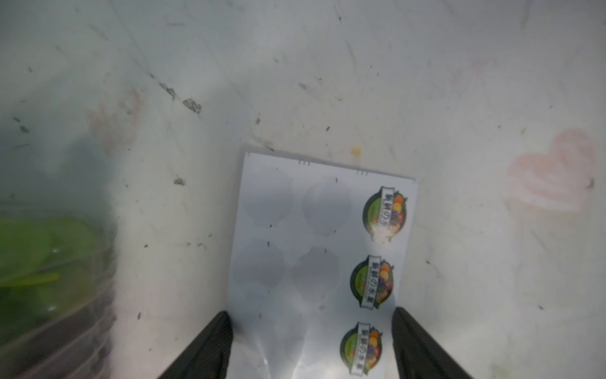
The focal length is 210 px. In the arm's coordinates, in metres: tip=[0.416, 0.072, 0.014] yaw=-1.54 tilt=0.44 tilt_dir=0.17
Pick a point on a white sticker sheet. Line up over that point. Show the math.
White sticker sheet: at (314, 210)
Spot straight below the gripper: (307, 316)
Gap right in the image ~ 0.003 m
Gap up in the image ~ 0.044 m
Image right, in the arm's axes = (cos(yaw), sin(yaw)) = (cos(-1.54), sin(-1.54)) = (0.031, -1.000)
Image up, in the arm's axes = (-sin(yaw), cos(yaw)) = (1.000, 0.031)
Move = gap right * image right + gap up * image up = 0.003 * (0.031, -1.000) + 0.044 * (1.000, 0.031) = (0.044, -0.002) m
Goal = tip + move = (0.416, 0.072) + (0.044, -0.002) = (0.460, 0.070) m
Length of the move = sqrt(0.044**2 + (-0.002)**2) = 0.044 m
Lined up to begin with (within 0.02 m)? 0.044 >= 0.02, so no
